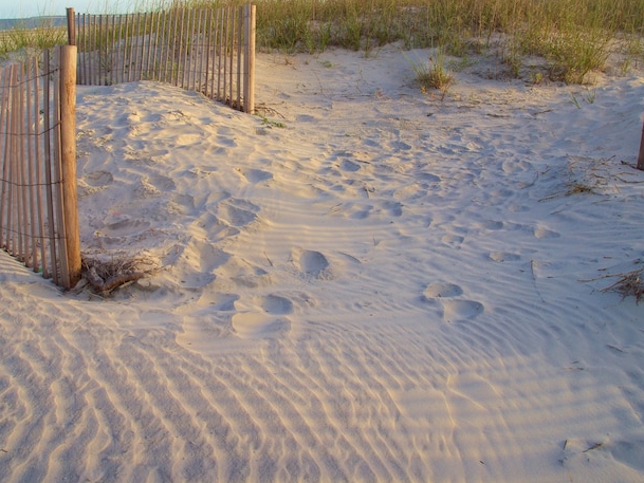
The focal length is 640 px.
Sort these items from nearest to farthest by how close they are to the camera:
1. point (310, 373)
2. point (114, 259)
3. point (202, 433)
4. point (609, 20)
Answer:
point (202, 433) → point (310, 373) → point (114, 259) → point (609, 20)

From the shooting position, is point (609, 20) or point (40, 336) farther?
point (609, 20)

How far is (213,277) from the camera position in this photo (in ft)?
12.6

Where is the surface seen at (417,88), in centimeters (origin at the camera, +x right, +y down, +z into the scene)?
(123, -201, 851)

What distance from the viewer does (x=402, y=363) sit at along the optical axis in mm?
3079

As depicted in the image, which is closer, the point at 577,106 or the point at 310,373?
the point at 310,373

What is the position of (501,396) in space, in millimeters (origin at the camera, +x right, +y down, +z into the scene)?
(769, 670, 2878)

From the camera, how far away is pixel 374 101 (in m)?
8.15

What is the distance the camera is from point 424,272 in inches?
159

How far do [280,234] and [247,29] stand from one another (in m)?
3.48

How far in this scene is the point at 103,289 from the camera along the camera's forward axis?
3558 millimetres

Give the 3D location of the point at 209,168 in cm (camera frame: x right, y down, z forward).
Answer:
(-96, -62, 540)

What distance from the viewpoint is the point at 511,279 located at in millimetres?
3913

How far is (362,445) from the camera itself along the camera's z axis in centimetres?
252

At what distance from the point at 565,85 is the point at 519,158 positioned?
9.31 feet

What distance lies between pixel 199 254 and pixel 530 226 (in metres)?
2.35

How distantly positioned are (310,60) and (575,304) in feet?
22.7

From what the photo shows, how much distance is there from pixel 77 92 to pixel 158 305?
490 centimetres

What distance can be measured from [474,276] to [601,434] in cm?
144

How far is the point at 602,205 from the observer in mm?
4839

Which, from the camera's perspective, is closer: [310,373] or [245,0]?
[310,373]

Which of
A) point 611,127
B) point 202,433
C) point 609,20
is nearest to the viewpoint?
point 202,433

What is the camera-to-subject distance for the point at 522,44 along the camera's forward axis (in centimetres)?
901
